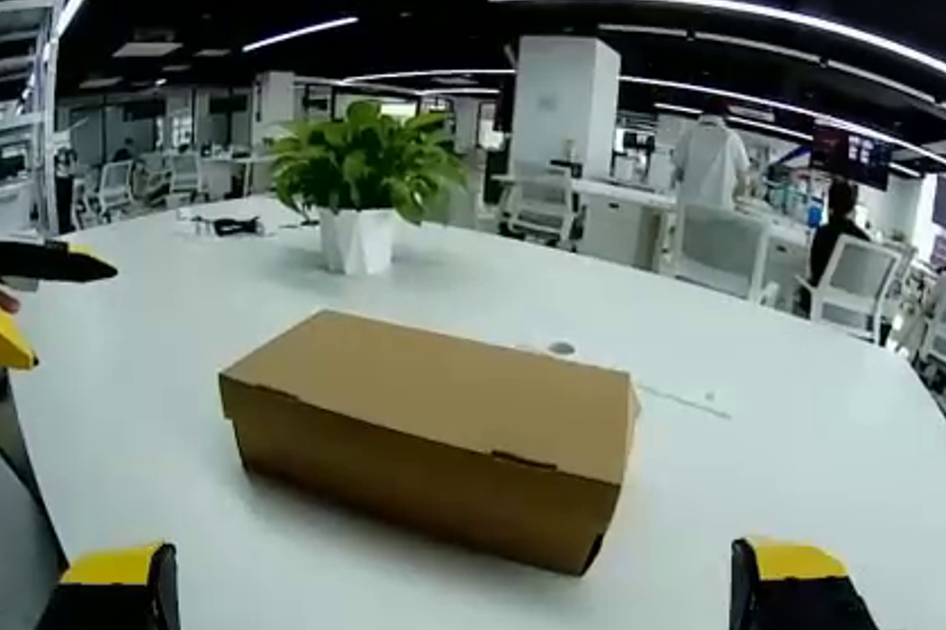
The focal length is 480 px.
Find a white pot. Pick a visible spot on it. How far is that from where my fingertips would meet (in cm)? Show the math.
Where the fingertips would meet: at (494, 536), depth ≈ 12.8 cm
White pot: at (353, 235), depth ≈ 85.2 cm
Forward = object depth - fingertip depth = 85.2 - 12.8 = 72.4 cm
Right of the fingertips ≈ -19.7 cm
Down from the fingertips ≈ -25.0 cm
Straight-line distance = sqrt(forward^2 + right^2 + down^2) = sqrt(72.4^2 + (-19.7)^2 + (-25.0)^2) = 79.1 cm
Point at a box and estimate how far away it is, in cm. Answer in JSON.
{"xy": [484, 448], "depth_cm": 28.5}
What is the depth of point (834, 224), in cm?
185.9
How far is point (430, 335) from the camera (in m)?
0.43
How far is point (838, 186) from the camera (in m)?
1.88
